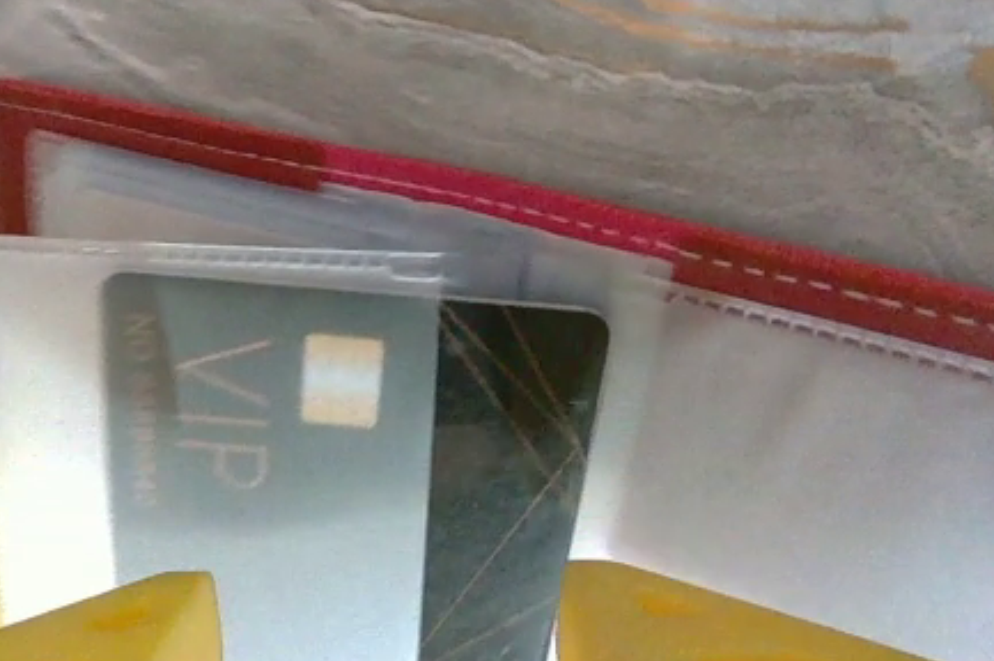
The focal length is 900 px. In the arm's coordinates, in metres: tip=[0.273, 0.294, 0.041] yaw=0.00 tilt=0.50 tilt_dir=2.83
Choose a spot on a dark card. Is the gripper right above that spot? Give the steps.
Dark card: pixel (506, 453)
Where the gripper would land: (447, 535)
Offset right in the image ≈ 0.006 m
Offset up in the image ≈ 0.011 m
Image right, in the arm's axes = (cos(yaw), sin(yaw)) = (cos(0.00), sin(0.00)) = (1.000, 0.000)
Image up, in the arm's axes = (-sin(yaw), cos(yaw)) = (0.000, 1.000)
Move = offset right × image right + offset up × image up = 0.006 × (1.000, 0.000) + 0.011 × (0.000, 1.000) = (0.006, 0.011) m
New position = tip + move = (0.273, 0.294) + (0.006, 0.011) = (0.279, 0.305) m
Distance to move = √(0.006² + 0.011²) = 0.013 m
Lined up (within 0.02 m)? 0.013 < 0.02, so yes
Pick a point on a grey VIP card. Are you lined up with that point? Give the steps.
Grey VIP card: pixel (272, 453)
Where the gripper would land: (447, 535)
Offset right in the image ≈ -0.020 m
Offset up in the image ≈ 0.010 m
Image right, in the arm's axes = (cos(yaw), sin(yaw)) = (cos(0.00), sin(0.00)) = (1.000, 0.000)
Image up, in the arm's axes = (-sin(yaw), cos(yaw)) = (0.000, 1.000)
Move = offset right × image right + offset up × image up = -0.020 × (1.000, 0.000) + 0.010 × (0.000, 1.000) = (-0.020, 0.010) m
New position = tip + move = (0.273, 0.294) + (-0.020, 0.010) = (0.253, 0.304) m
Distance to move = √((-0.020)² + 0.010²) = 0.022 m
Lined up (within 0.02 m)? 0.022 ≥ 0.02, so no
